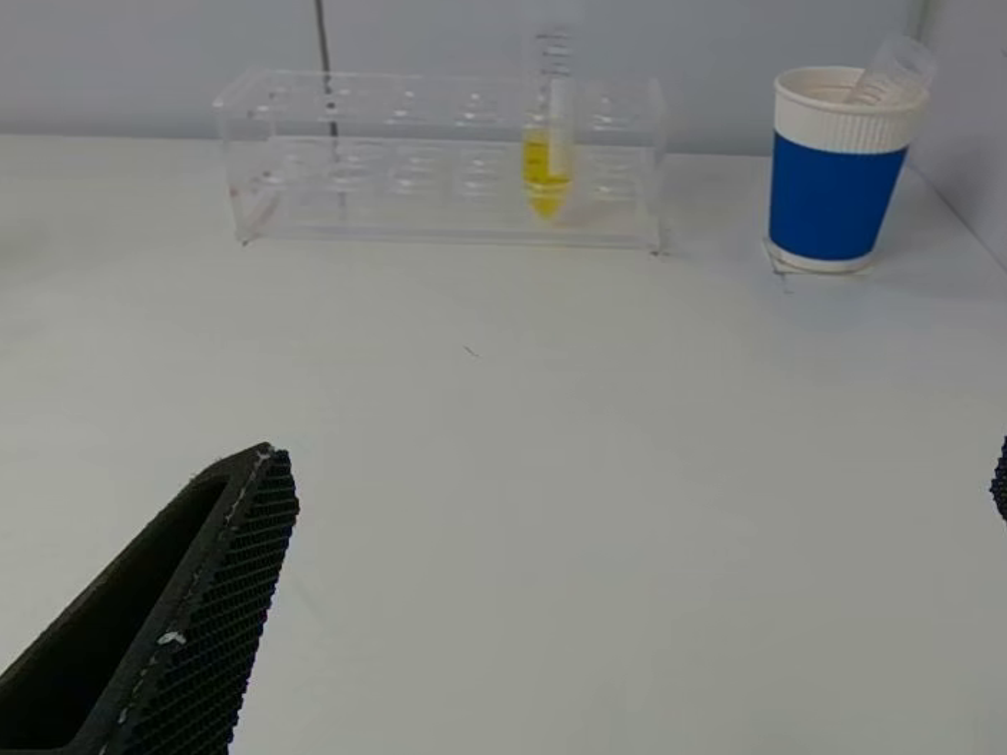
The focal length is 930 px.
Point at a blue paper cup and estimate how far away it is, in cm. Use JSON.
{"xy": [843, 139], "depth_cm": 45.6}
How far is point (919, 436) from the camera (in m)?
0.389
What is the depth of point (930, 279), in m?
0.509
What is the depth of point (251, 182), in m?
0.530
